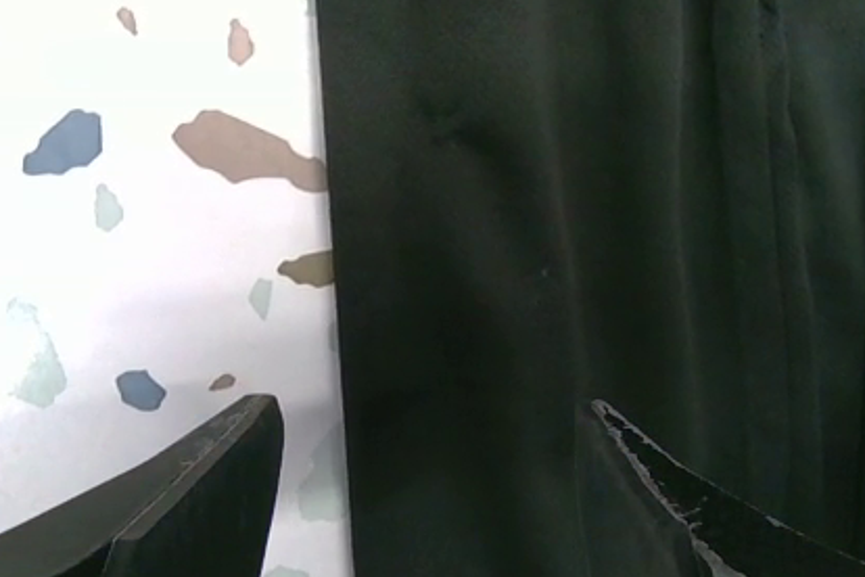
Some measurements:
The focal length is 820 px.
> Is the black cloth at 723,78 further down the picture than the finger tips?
no
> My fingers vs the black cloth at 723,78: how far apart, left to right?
right 6.7 cm
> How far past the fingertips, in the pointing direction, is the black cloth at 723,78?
approximately 7.8 cm
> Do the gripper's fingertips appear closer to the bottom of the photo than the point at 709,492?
no
